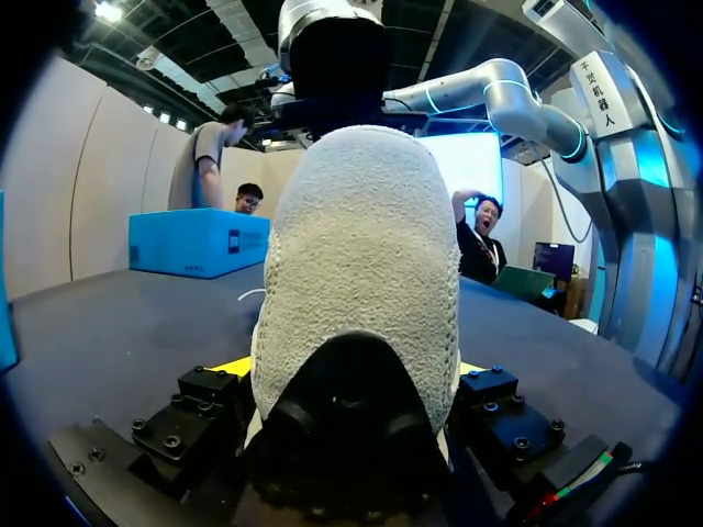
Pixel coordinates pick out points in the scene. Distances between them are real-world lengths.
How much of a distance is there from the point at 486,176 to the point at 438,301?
1.922 m

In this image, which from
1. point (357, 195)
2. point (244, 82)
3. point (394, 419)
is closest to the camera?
point (394, 419)

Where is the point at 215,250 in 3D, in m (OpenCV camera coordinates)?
(-0.273, -0.036, 0.418)

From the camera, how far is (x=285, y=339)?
0.061 m

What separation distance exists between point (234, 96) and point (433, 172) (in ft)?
17.225

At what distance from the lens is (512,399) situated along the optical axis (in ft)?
0.179

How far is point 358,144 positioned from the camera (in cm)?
7.2

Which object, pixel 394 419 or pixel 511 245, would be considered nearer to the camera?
pixel 394 419

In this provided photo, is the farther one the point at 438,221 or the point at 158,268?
the point at 158,268

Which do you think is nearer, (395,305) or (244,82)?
(395,305)

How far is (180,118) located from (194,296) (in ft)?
16.505

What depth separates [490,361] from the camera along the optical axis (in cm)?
16.8

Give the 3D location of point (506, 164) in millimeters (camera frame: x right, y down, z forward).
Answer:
(1747, -1162, 1953)

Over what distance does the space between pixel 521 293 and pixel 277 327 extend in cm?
117.8

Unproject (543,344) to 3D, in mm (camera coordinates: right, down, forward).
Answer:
(222, 87, 187)

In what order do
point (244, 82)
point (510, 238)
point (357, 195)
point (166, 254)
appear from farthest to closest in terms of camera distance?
1. point (244, 82)
2. point (510, 238)
3. point (166, 254)
4. point (357, 195)

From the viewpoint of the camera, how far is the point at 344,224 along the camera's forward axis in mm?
66

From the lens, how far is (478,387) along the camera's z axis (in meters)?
0.061

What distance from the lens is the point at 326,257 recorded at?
0.064 metres

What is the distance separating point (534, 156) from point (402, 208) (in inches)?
166.41

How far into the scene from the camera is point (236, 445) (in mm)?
56

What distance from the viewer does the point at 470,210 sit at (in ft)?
5.639

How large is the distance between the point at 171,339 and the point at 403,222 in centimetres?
21.6
